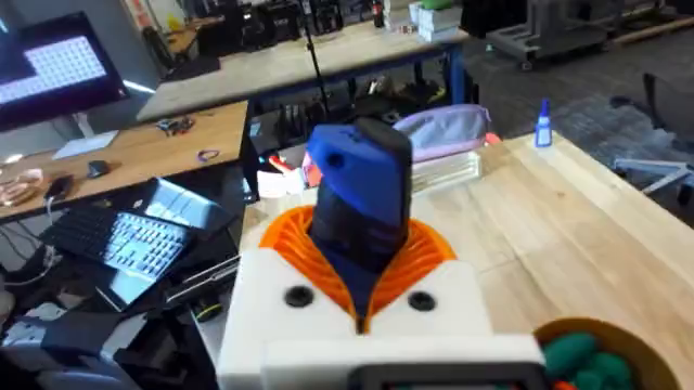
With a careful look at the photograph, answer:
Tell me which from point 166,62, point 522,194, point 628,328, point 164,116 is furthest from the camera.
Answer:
point 166,62

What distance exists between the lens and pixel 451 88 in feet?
7.473

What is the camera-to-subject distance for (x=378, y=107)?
2858mm

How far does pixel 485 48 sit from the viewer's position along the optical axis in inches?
163.50

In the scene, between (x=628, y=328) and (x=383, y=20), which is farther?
(x=383, y=20)

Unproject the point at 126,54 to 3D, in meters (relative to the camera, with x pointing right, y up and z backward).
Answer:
(-1.536, 0.920, -2.702)

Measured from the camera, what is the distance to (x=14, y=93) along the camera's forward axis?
64.35 inches

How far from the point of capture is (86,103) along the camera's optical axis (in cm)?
168.4

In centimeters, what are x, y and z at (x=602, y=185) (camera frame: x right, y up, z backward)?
(48.1, 0.7, -76.1)

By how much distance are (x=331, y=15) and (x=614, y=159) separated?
248.1cm

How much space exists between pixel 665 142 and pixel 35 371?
2.793 metres

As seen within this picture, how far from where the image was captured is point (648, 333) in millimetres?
510

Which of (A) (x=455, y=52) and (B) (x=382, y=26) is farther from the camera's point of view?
(B) (x=382, y=26)

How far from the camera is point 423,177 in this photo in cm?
85.1

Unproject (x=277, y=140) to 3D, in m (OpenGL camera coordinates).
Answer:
(-0.506, 0.333, -2.694)

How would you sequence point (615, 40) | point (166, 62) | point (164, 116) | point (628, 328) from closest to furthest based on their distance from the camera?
1. point (628, 328)
2. point (164, 116)
3. point (166, 62)
4. point (615, 40)

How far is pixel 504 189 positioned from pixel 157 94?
2.226 metres

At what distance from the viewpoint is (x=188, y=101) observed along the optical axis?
7.082ft

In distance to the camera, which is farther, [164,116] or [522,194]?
[164,116]

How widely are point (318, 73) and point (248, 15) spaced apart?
3.787 ft

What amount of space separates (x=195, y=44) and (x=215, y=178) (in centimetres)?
310.8

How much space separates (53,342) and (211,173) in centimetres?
106.8

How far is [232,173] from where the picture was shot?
5.429ft
